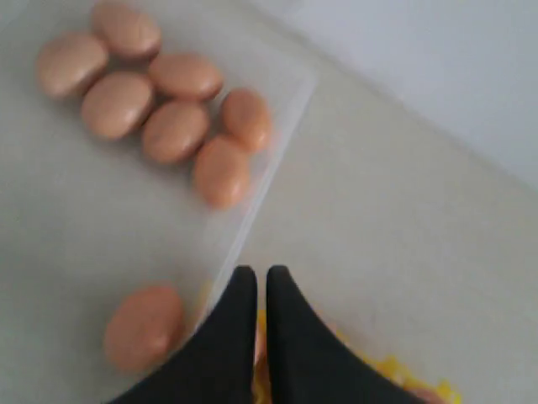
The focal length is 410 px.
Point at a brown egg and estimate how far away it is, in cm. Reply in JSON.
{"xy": [118, 103], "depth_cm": 29.3}
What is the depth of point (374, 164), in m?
0.401
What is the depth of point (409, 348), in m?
0.356
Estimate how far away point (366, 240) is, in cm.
37.2
